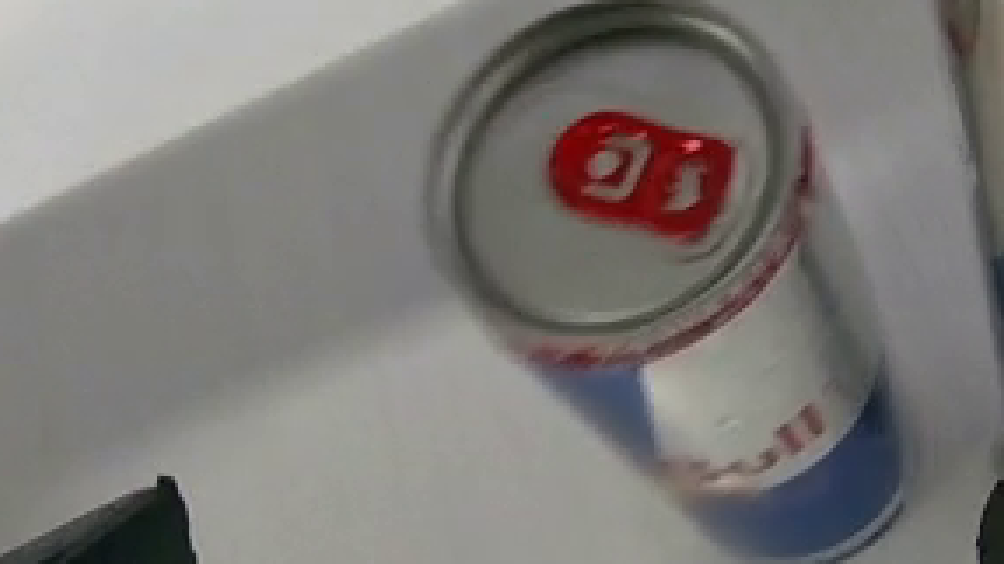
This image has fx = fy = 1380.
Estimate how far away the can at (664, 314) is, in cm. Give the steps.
Actual span ≈ 4.6 cm
Edge pixels: (575, 404), (817, 162)
Span in pixels = √((817 − 575)² + (404 − 162)²) = 342 px
Distance from the camera = focal length × actual span / span in pixels = 1380 × 4.6 / 342 = 18.6 cm
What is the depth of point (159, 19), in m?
0.496
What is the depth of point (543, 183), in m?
0.182
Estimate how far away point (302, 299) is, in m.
0.352
